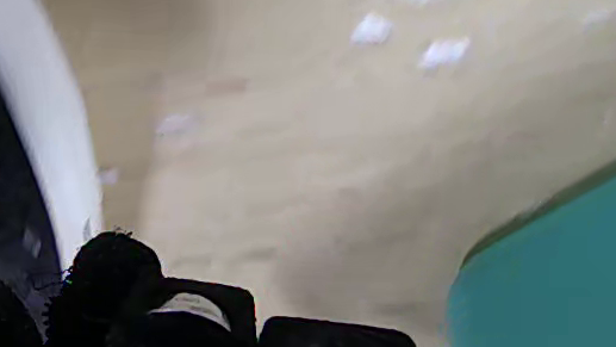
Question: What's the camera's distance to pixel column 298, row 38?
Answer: 211 millimetres

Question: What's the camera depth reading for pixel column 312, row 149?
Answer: 251 millimetres

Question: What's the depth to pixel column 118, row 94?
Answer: 223 millimetres

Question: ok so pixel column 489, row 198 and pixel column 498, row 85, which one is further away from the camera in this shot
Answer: pixel column 489, row 198

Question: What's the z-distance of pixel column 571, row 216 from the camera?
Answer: 269 millimetres

